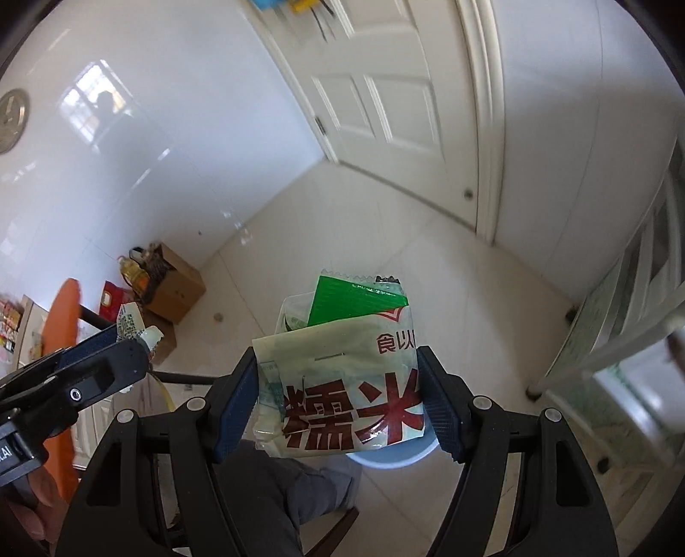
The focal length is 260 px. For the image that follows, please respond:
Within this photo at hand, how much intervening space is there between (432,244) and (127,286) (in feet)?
4.944

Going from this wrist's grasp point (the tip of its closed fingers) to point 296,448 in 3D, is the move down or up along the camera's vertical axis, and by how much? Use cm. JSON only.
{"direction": "down", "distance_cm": 3.3}

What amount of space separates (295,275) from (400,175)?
60.6cm

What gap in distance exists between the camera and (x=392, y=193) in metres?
1.104

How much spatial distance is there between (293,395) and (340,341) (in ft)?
0.098

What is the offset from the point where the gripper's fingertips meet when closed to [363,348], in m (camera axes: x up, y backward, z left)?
(0.011, 0.030, -0.010)

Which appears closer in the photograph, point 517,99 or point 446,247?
point 517,99

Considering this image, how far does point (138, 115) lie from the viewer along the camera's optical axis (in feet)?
2.372

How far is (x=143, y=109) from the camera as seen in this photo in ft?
2.361

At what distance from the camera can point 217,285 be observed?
4.000 ft

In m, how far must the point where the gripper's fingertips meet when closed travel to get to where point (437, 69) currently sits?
0.694

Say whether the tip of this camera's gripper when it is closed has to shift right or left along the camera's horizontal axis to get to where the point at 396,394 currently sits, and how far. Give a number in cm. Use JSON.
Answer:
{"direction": "right", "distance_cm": 2.3}

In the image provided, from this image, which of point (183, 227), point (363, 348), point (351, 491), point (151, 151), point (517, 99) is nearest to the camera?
point (363, 348)

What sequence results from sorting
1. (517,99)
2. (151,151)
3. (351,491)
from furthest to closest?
(151,151) → (351,491) → (517,99)

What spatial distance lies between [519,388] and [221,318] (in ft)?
3.859

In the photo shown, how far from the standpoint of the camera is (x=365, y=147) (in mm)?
1053

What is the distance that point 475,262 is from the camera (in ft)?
2.677

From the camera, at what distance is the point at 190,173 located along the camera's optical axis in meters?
1.053

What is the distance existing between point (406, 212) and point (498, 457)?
106.3 centimetres

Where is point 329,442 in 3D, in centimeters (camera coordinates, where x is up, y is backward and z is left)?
(-6.4, -9.3, 0.3)

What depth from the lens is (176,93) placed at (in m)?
0.773

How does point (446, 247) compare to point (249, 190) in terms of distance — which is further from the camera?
point (249, 190)

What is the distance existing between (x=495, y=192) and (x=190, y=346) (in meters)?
1.368

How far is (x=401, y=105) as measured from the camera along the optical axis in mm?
677

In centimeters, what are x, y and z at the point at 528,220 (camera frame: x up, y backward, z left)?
(18.0, -59.3, -55.0)

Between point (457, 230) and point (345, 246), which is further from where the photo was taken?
point (345, 246)

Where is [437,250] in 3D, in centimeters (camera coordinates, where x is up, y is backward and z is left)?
(11.9, -89.5, -36.7)
